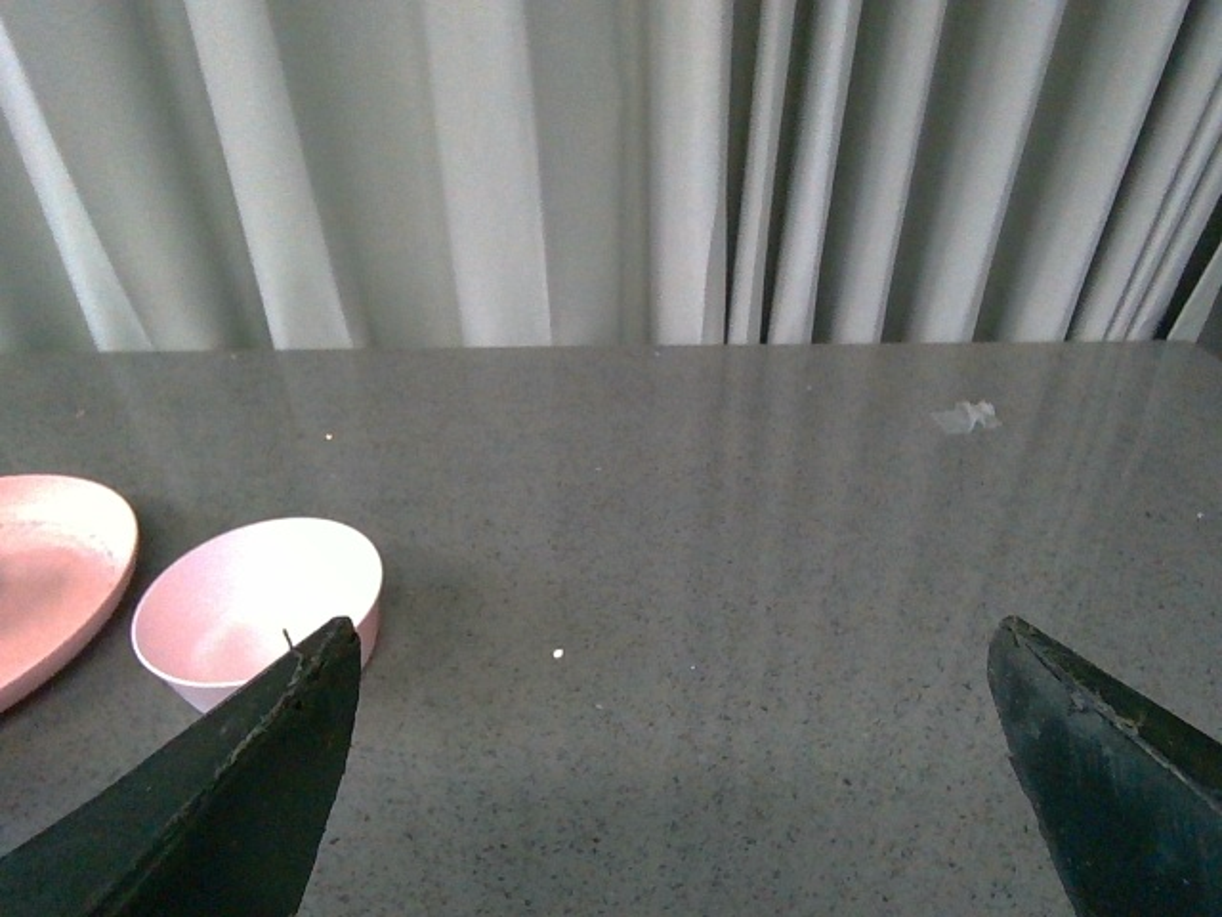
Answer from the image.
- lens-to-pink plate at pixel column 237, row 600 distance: 42.7cm
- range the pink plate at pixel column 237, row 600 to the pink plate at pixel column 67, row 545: 15.1cm
